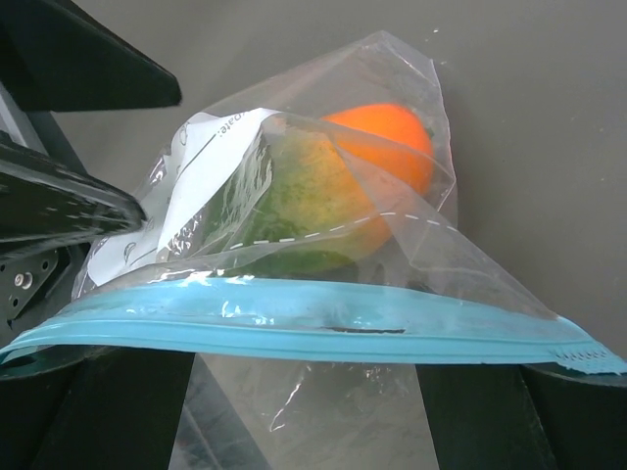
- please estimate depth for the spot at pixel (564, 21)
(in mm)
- about 180 millimetres
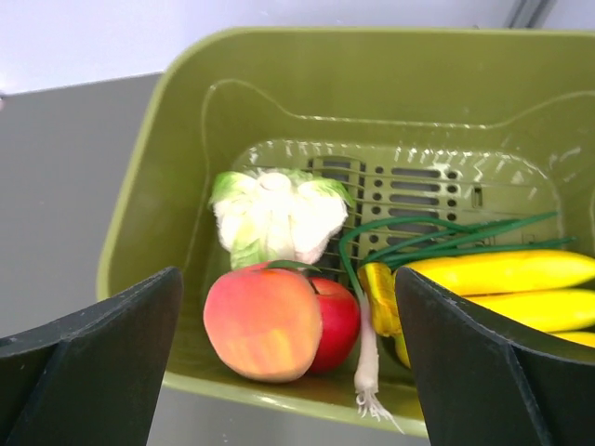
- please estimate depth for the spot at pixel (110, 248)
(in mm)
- about 243 millimetres
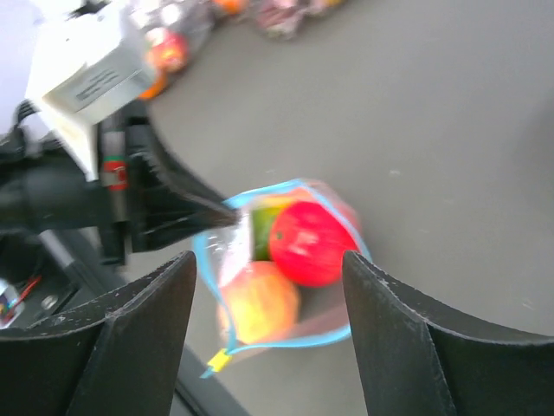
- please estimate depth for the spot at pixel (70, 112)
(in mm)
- about 150 millimetres
